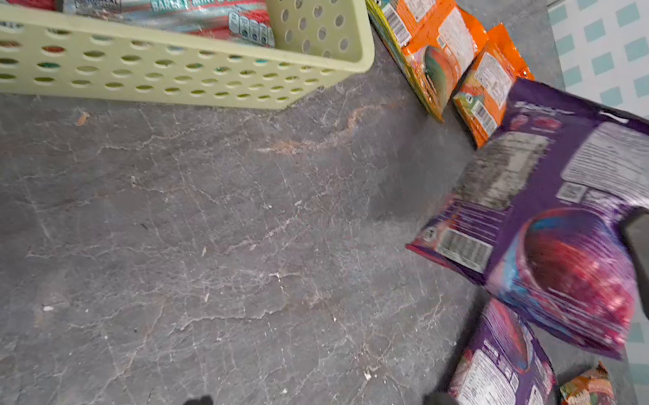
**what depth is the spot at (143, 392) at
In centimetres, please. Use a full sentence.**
The z-distance from the camera to the spot at (143, 392) is 20.8 centimetres.

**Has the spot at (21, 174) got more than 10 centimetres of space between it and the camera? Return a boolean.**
True

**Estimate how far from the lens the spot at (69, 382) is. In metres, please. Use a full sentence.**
In this image, the depth of the spot at (69, 382) is roughly 0.189 metres.

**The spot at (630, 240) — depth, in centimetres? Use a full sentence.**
The spot at (630, 240) has a depth from the camera of 22.9 centimetres.

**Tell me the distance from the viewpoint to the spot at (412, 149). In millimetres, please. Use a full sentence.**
The spot at (412, 149) lies at roughly 395 millimetres from the camera.

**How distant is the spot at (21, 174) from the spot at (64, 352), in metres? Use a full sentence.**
The real-world distance between the spot at (64, 352) and the spot at (21, 174) is approximately 0.081 metres.

